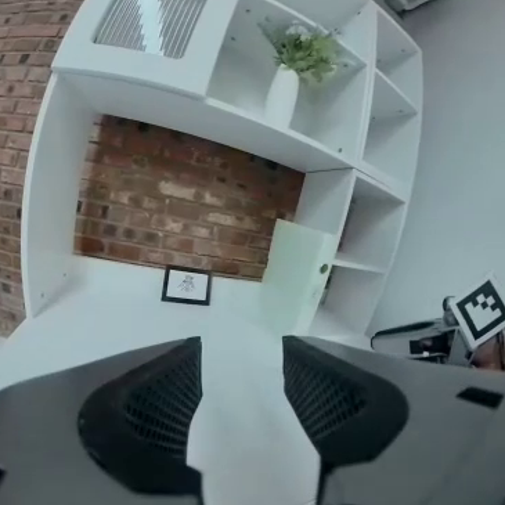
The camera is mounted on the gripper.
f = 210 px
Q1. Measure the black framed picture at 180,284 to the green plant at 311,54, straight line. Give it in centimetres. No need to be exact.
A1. Somewhere around 74 centimeters.

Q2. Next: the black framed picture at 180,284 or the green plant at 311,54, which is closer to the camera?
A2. The green plant, it seems.

